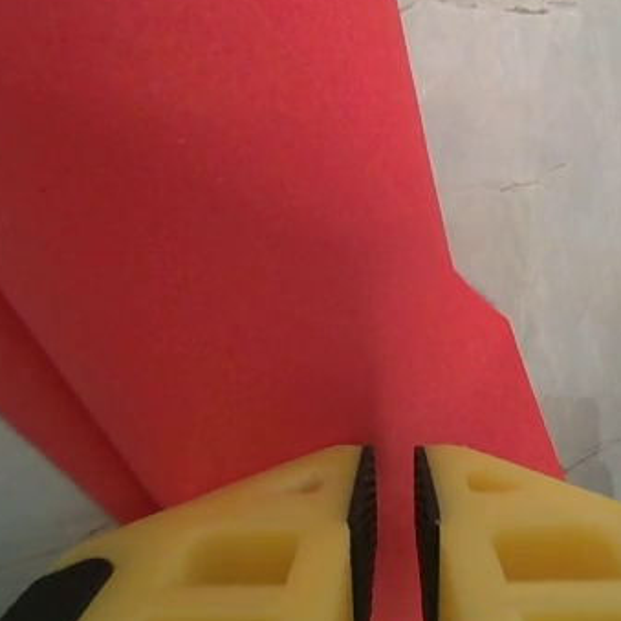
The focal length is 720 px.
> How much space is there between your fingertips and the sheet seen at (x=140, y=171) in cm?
It measures 5.1 centimeters.
